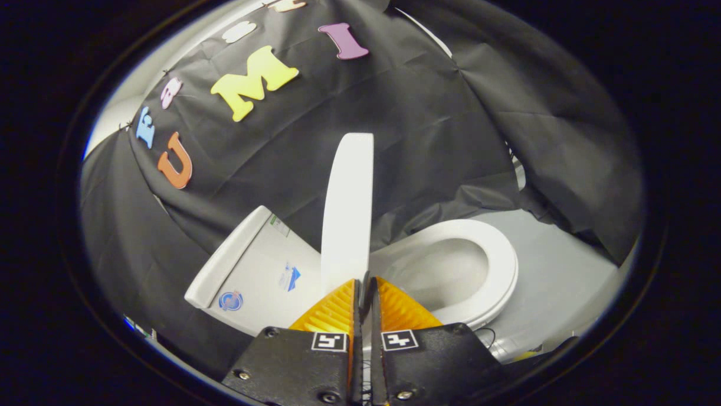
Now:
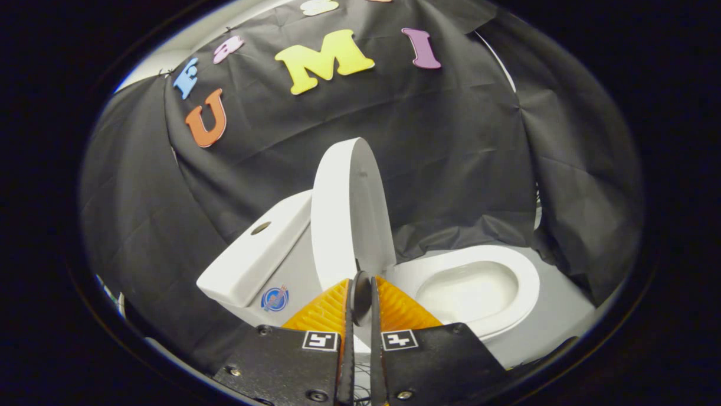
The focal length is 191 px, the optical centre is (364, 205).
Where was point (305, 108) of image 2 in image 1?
[251, 131]
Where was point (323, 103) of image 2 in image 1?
[264, 122]
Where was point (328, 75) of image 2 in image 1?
[260, 95]
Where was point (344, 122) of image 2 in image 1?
[290, 133]
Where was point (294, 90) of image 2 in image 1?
[235, 117]
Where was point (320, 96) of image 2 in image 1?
[260, 116]
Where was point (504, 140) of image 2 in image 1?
[455, 105]
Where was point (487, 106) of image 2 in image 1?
[426, 77]
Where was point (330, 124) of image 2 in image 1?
[278, 139]
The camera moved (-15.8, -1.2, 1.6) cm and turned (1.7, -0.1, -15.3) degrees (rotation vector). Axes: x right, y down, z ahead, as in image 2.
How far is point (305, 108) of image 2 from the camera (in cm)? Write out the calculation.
In image 1: (251, 131)
Lens distortion: too large to triangulate
Estimated depth ≈ 77.1 cm
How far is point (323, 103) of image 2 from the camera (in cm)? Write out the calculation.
In image 1: (264, 122)
Lens distortion: too large to triangulate
Estimated depth ≈ 76.9 cm
